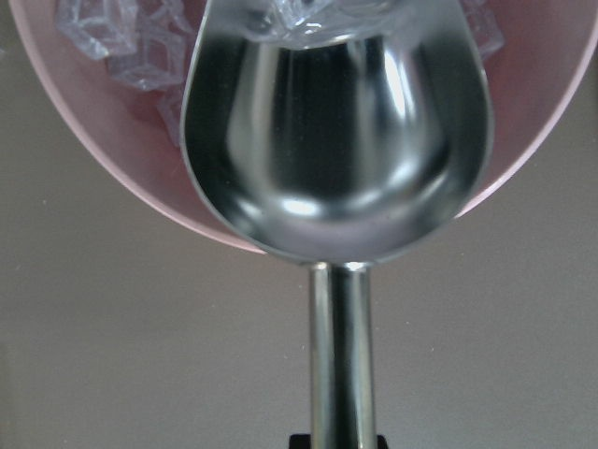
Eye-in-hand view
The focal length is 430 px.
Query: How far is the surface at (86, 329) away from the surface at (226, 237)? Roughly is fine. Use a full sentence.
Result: Taking depth into account, the surface at (86, 329) and the surface at (226, 237) are 14 cm apart.
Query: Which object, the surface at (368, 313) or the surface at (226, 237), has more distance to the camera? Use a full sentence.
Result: Between the surface at (226, 237) and the surface at (368, 313), the one that lies farther from the camera is the surface at (226, 237).
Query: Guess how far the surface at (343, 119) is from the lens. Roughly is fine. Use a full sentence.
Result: The range from the camera to the surface at (343, 119) is 14 cm.
